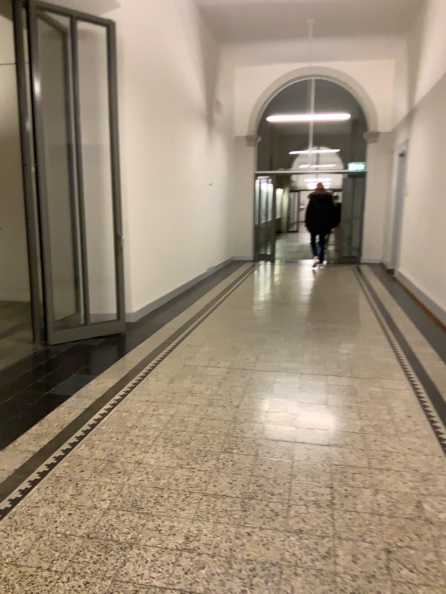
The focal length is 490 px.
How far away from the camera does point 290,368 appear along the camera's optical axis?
162 inches

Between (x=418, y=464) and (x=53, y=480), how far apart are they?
1.88 m

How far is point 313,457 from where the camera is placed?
2689mm

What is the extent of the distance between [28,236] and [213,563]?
3608mm

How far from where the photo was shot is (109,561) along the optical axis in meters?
1.90

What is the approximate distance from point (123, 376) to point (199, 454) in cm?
140

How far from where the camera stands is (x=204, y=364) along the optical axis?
424 cm

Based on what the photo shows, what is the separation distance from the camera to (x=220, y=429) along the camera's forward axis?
9.93 feet

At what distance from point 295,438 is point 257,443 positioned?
0.23 metres

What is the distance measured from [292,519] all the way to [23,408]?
1990 millimetres

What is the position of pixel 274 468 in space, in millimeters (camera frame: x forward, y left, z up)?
(2576, -271, -930)

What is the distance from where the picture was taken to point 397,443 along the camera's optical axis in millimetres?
2848

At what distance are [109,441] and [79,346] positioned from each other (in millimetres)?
2045

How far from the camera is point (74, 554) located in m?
1.94

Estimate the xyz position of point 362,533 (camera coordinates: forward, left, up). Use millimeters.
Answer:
(2070, -587, -1019)

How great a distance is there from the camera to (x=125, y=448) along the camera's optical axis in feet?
9.15

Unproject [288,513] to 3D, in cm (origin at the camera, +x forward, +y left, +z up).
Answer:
(221, -29, -99)

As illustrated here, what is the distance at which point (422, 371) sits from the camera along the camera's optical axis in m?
4.06
